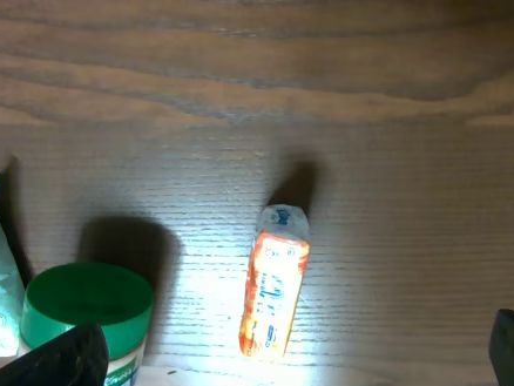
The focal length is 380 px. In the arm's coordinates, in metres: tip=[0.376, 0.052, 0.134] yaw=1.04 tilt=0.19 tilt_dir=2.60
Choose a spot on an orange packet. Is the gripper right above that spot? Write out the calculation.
Orange packet: pixel (278, 258)
Where the gripper would land: (290, 234)
Offset right in the image ~ -0.006 m
Offset up in the image ~ -0.012 m
Image right, in the arm's axes = (cos(yaw), sin(yaw)) = (cos(1.04), sin(1.04)) = (0.506, 0.862)
Image up, in the arm's axes = (-sin(yaw), cos(yaw)) = (-0.862, 0.506)
Move = offset right * image right + offset up * image up = -0.006 * (0.506, 0.862) + (-0.012) * (-0.862, 0.506) = (0.007, -0.011) m
New position = tip + move = (0.376, 0.052) + (0.007, -0.011) = (0.383, 0.041) m
Distance to move = sqrt(0.007**2 + (-0.011)**2) = 0.013 m
Lined up (within 0.02 m)? 0.013 < 0.02, so yes
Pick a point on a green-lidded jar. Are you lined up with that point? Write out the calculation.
Green-lidded jar: pixel (83, 292)
Where the gripper would land: (290, 234)
Offset right in the image ~ -0.115 m
Offset up in the image ~ -0.039 m
Image right, in the arm's axes = (cos(yaw), sin(yaw)) = (cos(1.04), sin(1.04)) = (0.506, 0.862)
Image up, in the arm's axes = (-sin(yaw), cos(yaw)) = (-0.862, 0.506)
Move = offset right * image right + offset up * image up = -0.115 * (0.506, 0.862) + (-0.039) * (-0.862, 0.506) = (-0.025, -0.119) m
New position = tip + move = (0.376, 0.052) + (-0.025, -0.119) = (0.351, -0.067) m
Distance to move = sqrt((-0.025)**2 + (-0.119)**2) = 0.122 m
Lined up (within 0.02 m)? 0.122 >= 0.02, so no
